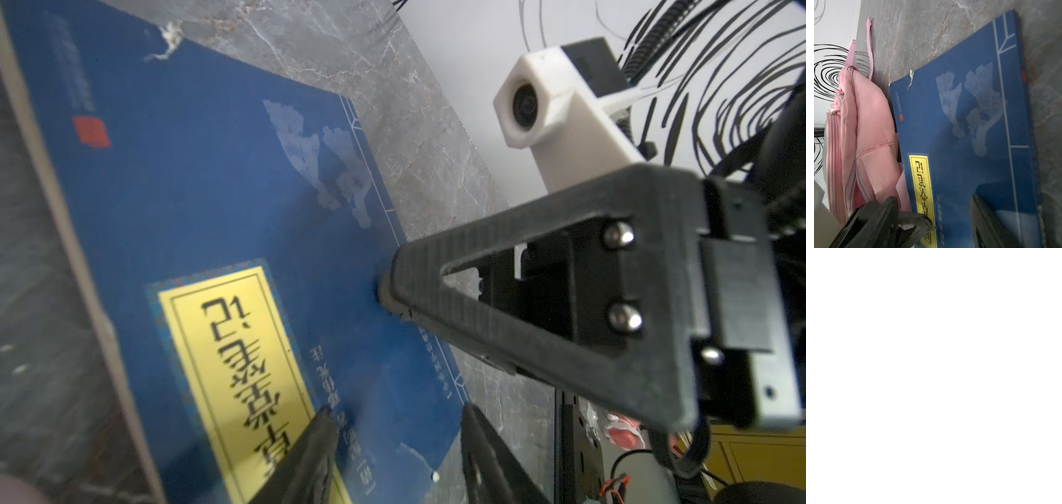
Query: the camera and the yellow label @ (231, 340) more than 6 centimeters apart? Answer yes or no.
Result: yes
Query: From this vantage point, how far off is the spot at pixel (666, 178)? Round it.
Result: 8 centimeters
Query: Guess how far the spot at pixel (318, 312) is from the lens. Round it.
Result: 11 centimeters
